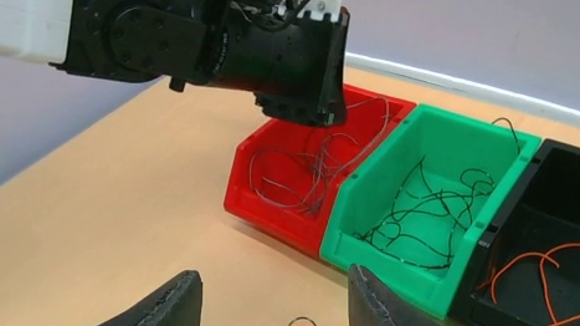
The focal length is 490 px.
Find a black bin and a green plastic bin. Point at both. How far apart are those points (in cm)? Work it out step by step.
Black bin: at (579, 197), depth ≈ 42.6 cm
Green plastic bin: at (444, 157), depth ≈ 49.1 cm
Difference across the image ≈ 10.7 cm
Depth difference = 49.1 - 42.6 = 6.5 cm
Straight-line distance = √(difference across the image² + depth difference²) = √(10.7² + 6.5²) = 12.5 cm
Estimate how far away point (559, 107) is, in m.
0.583
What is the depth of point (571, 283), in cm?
40.3
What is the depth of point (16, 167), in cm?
68.5
